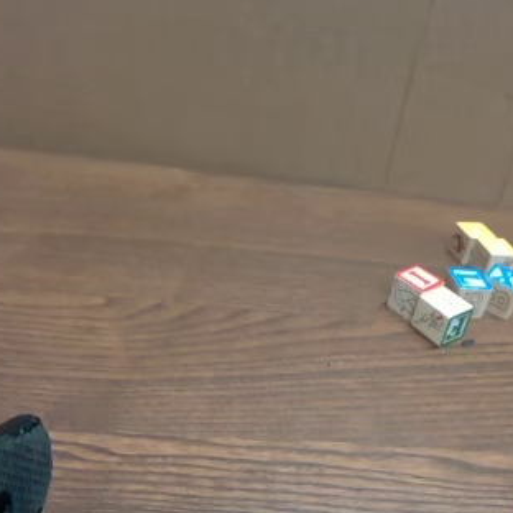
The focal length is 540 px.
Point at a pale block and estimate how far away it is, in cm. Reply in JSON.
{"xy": [441, 319], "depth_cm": 38.7}
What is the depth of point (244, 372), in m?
0.34
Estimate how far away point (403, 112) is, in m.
0.59
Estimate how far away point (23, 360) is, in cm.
32.0
